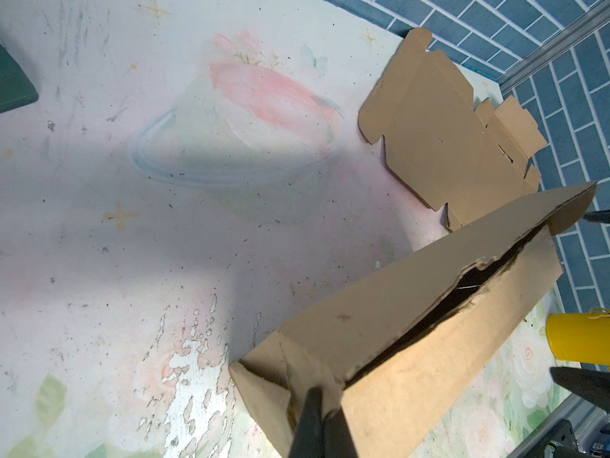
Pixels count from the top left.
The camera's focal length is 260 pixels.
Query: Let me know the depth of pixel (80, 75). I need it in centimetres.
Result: 25.5 cm
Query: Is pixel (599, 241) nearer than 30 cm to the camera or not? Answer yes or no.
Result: No
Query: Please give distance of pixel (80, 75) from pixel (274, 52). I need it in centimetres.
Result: 21.4 cm
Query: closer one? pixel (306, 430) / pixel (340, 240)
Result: Pixel (306, 430)
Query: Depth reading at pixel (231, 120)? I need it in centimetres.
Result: 30.8 cm
